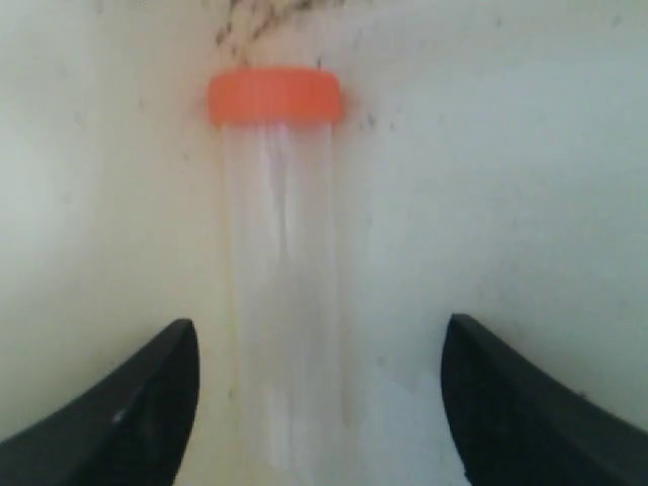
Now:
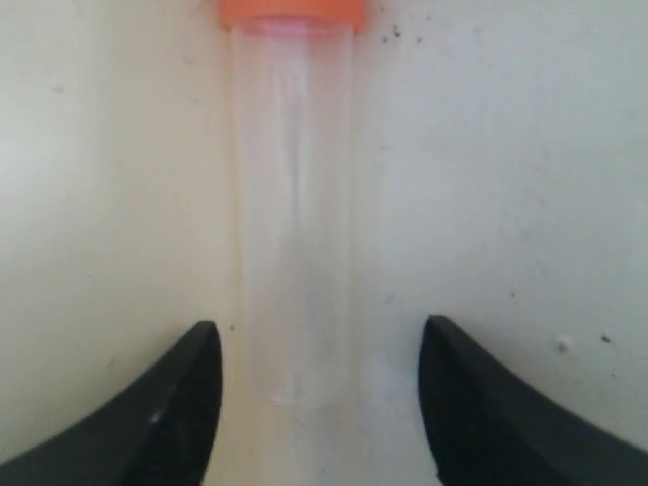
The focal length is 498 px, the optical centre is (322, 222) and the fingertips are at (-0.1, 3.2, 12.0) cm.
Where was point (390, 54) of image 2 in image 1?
[365, 136]
